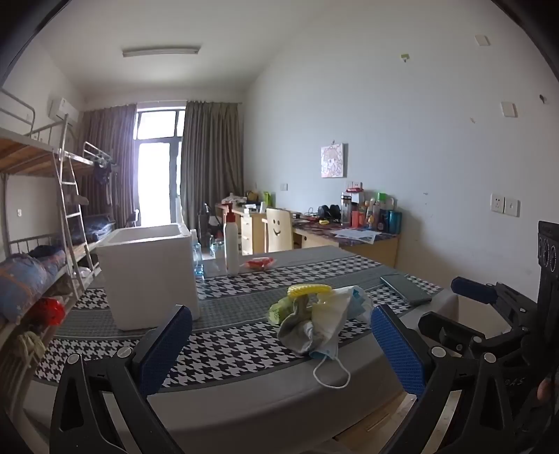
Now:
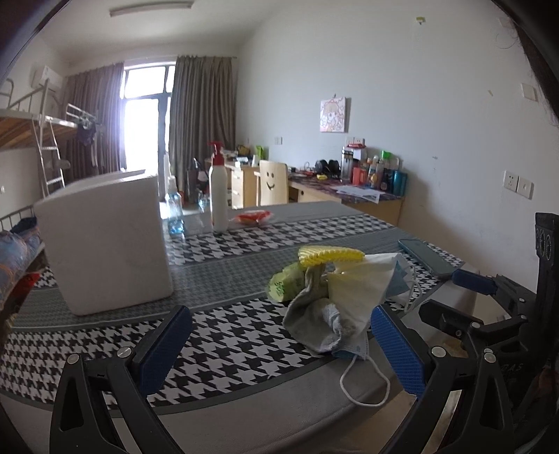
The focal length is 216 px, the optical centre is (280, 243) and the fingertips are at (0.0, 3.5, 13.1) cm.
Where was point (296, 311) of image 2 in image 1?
[287, 328]
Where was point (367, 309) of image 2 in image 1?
[333, 325]
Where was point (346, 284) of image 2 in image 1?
[321, 310]
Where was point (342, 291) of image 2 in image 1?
[319, 314]
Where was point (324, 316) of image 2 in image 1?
[304, 330]
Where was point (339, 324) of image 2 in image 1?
[311, 333]
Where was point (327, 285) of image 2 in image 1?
[311, 311]
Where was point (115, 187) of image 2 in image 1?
[159, 242]
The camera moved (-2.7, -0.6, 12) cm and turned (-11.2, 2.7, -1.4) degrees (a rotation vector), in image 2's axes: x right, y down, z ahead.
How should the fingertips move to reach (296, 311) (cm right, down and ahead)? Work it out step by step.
Same point in image 1: (287, 328)
Lens distortion: too large to triangulate
Estimated depth ≈ 23.8 cm
Right of the camera ≈ 1.8 cm
Down from the camera ≈ 7.8 cm
From the fingertips = (right, down, depth) - fingertips = (1.8, 7.8, 23.8) - (0.0, 3.5, 13.1) = (1.8, 4.3, 10.7) cm
Between the fingers? no
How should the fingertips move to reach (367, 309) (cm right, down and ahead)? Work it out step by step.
Same point in image 1: (333, 325)
Lens distortion: too large to triangulate
Estimated depth ≈ 20.1 cm
Right of the camera ≈ 8.8 cm
Down from the camera ≈ 6.8 cm
From the fingertips = (right, down, depth) - fingertips = (8.8, 6.8, 20.1) - (0.0, 3.5, 13.1) = (8.8, 3.3, 7.0) cm
Between the fingers? no
